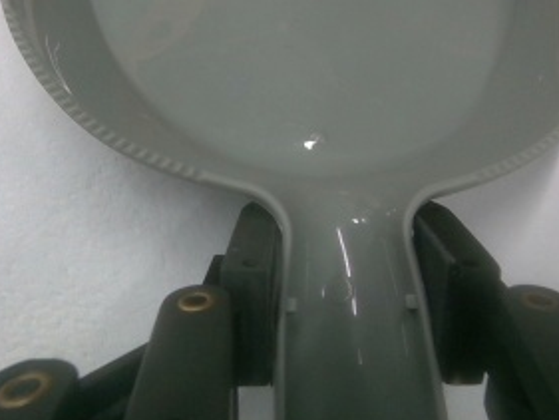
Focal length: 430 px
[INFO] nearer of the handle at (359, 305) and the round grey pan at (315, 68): handle
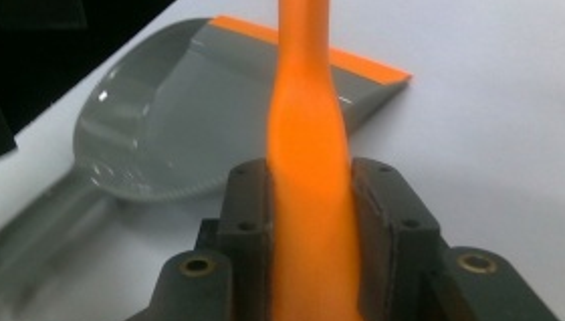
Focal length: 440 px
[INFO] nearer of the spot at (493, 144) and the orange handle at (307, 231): orange handle at (307, 231)
